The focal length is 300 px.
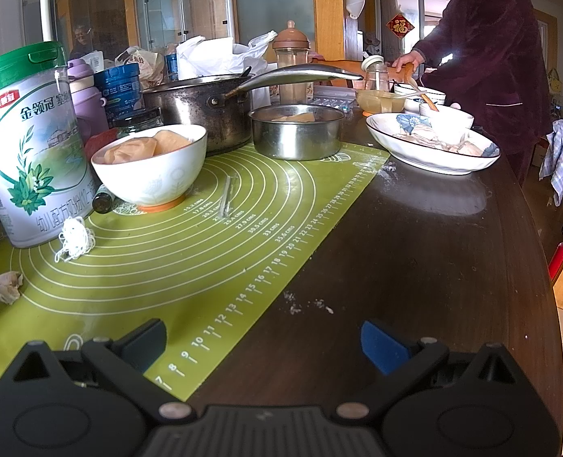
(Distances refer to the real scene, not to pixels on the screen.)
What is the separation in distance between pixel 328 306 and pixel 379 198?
0.527ft

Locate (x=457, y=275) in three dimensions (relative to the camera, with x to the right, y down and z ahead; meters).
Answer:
(0.137, 0.035, 0.224)

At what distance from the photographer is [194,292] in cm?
22.2

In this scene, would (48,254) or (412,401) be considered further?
(48,254)

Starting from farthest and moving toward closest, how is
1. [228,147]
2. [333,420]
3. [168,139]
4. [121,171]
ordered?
[228,147]
[168,139]
[121,171]
[333,420]

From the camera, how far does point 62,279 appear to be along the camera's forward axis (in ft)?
0.760

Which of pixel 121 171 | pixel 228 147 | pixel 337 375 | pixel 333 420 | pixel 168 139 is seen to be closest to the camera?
pixel 333 420

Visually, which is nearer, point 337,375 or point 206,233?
point 337,375

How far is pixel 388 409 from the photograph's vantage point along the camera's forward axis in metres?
0.064

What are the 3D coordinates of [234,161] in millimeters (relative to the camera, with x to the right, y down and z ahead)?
(-62, -90, 425)

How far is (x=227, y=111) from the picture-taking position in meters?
0.427

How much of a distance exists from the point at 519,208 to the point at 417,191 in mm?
141

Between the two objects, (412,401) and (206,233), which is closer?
(412,401)

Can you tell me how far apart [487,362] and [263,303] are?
0.154 metres

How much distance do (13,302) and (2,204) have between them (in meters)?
0.113

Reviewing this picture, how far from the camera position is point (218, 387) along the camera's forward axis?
0.526ft

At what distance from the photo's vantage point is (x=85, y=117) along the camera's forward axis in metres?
0.442

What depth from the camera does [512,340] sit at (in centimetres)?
16.6

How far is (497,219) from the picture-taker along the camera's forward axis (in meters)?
0.292

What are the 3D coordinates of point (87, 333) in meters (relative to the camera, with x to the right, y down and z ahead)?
(-0.134, 0.071, 0.186)

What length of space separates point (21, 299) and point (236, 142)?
1.149 feet

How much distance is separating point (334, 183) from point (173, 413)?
0.326 m

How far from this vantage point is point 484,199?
33.1cm
